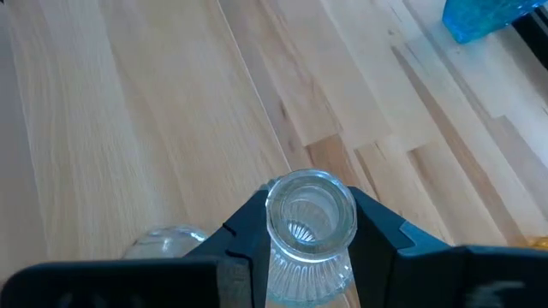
Operator: From this vantage point, how far off is pixel column 421, row 66, in centimeters?
Robot: around 30.2 centimeters
Operator: Distance between pixel column 271, row 23 and pixel column 376, row 165 please
In centimeters, please.
Robot: around 19.6 centimeters
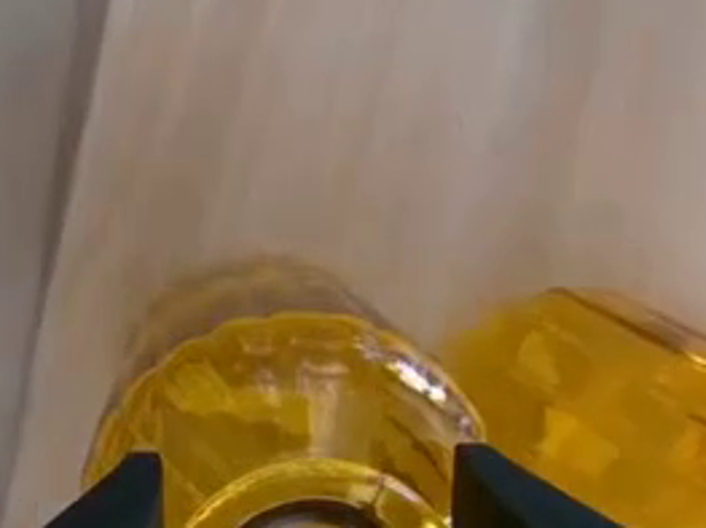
Operator: From this vantage point, how far off is pixel column 624, row 478, in centimeters?
Robot: around 15.5 centimeters
Operator: Distance between pixel column 527, row 510 and pixel column 240, row 491 please
In centimeters, please.
Robot: around 3.2 centimeters
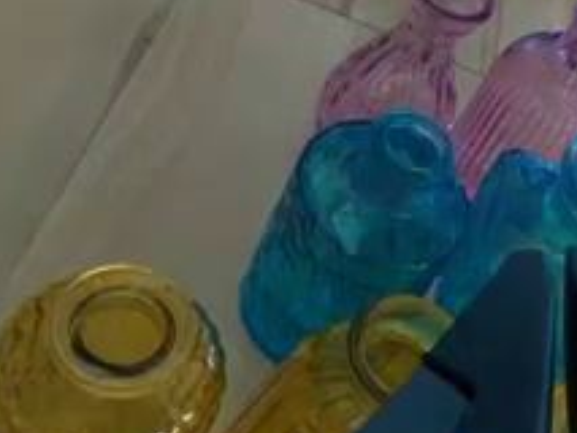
Operator: From this vantage point, how far off is pixel column 55, row 236, in centimeters?
Robot: around 35.4 centimeters
Operator: Distance between pixel column 55, row 236 and pixel column 315, row 236 please
In centimeters, please.
Robot: around 10.9 centimeters
